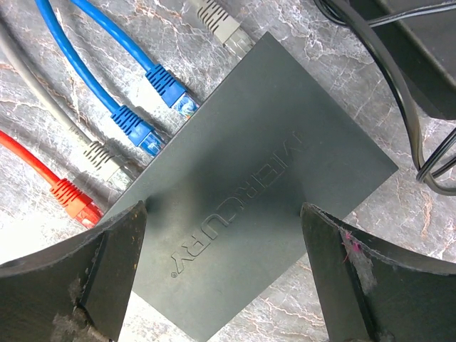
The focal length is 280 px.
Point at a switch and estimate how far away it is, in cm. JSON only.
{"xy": [256, 206], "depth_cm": 15.4}
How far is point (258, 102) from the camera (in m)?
0.142
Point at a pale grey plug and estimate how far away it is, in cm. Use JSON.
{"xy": [224, 30], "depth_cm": 14.2}
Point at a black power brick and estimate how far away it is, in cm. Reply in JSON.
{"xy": [420, 50], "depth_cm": 12.4}
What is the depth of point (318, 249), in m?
0.124
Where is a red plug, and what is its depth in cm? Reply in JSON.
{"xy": [75, 201], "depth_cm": 16.4}
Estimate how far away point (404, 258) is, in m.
0.079
